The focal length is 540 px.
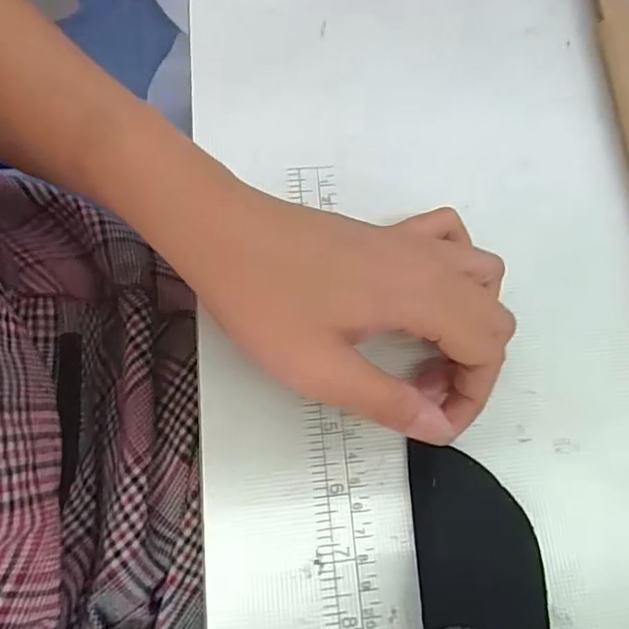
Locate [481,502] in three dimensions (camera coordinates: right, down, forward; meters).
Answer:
(0.067, 0.075, 0.219)

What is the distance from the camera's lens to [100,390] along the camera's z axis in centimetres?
33.3

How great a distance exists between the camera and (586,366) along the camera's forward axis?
0.808 feet

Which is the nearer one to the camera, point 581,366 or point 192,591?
point 581,366

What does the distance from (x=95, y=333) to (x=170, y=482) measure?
96 millimetres

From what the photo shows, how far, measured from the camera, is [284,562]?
0.23m

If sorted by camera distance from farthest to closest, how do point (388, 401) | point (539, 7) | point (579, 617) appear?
1. point (539, 7)
2. point (579, 617)
3. point (388, 401)

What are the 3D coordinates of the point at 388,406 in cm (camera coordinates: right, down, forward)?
(2.7, 3.4, 20.1)

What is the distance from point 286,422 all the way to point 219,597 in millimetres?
72

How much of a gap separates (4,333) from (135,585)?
0.14 m

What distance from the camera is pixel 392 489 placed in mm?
234

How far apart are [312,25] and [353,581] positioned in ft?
0.89

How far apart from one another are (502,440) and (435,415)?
5.3 centimetres

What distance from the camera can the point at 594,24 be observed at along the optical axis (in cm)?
28.1

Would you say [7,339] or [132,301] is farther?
[132,301]

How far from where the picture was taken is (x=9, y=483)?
8.66 inches

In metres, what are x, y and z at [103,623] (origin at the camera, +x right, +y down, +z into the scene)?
(-0.105, 0.153, 0.285)

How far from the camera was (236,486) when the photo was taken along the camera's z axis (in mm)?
233

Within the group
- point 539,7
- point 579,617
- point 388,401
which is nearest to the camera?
point 388,401

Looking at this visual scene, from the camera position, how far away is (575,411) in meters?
0.24

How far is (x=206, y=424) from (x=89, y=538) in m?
0.13

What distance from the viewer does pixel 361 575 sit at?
0.23m

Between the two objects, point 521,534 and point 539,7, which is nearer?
point 521,534
